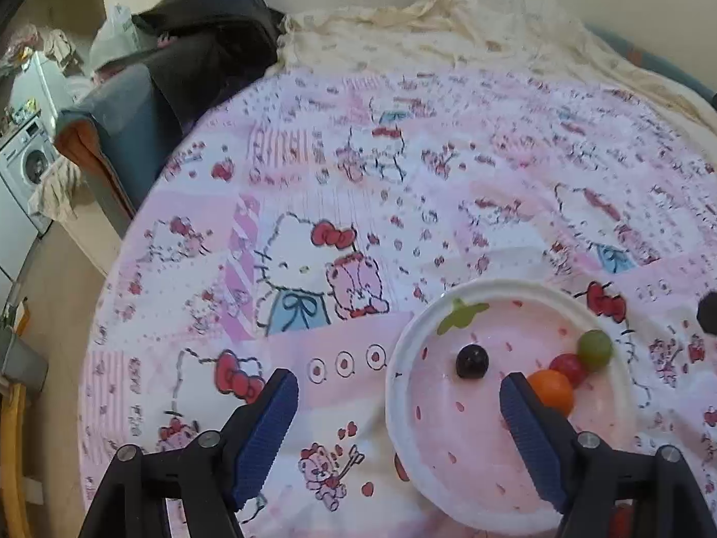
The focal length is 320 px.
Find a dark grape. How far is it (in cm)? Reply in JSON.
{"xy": [472, 362], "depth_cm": 22.3}
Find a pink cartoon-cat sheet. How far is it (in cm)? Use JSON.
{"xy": [304, 270], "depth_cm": 26.1}
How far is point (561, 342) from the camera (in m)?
0.244
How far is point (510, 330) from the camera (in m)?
0.252
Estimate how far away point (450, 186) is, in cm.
34.5
